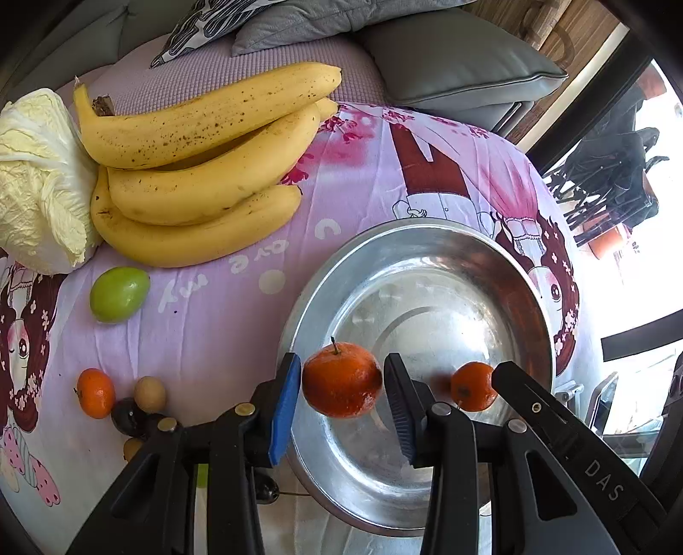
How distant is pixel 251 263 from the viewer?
18.4cm

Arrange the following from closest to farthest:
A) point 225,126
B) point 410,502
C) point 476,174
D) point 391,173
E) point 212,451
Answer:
point 212,451 → point 225,126 → point 410,502 → point 391,173 → point 476,174

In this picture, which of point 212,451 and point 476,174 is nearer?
point 212,451

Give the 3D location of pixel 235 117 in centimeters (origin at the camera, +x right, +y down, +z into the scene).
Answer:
(-6.1, -10.3, 11.8)

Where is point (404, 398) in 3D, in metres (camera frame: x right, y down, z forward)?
(0.023, 0.037, 0.086)

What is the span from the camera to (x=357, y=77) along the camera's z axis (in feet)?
0.958

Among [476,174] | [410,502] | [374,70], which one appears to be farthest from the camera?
[374,70]

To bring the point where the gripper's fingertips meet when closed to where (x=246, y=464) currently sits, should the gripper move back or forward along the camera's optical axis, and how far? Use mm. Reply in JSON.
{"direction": "back", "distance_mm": 74}

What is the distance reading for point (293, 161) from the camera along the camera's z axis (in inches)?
6.34

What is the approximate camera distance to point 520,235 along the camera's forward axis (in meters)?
0.243

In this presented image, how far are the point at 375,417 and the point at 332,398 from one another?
86 millimetres

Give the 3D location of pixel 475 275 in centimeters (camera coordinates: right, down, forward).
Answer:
(11.8, -1.5, 20.5)

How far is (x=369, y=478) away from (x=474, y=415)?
9.9cm

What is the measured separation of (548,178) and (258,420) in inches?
47.80

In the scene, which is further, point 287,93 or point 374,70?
point 374,70

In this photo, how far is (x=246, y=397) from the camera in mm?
156

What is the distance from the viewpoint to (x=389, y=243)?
0.177 meters

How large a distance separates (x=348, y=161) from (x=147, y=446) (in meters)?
0.256

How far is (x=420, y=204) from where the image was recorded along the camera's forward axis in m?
0.229

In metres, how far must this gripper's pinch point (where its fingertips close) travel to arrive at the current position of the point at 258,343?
0.066

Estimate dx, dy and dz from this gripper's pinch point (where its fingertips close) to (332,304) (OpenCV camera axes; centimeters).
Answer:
(-0.5, -2.8, 3.8)

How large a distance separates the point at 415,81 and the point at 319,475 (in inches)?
17.28

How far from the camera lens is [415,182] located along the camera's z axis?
0.236 m

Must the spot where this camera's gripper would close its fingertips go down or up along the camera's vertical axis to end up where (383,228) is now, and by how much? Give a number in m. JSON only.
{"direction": "up", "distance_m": 0.078}

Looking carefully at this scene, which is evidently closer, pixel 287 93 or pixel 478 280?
pixel 287 93

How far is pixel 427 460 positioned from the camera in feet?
0.211

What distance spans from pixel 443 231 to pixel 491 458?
160mm
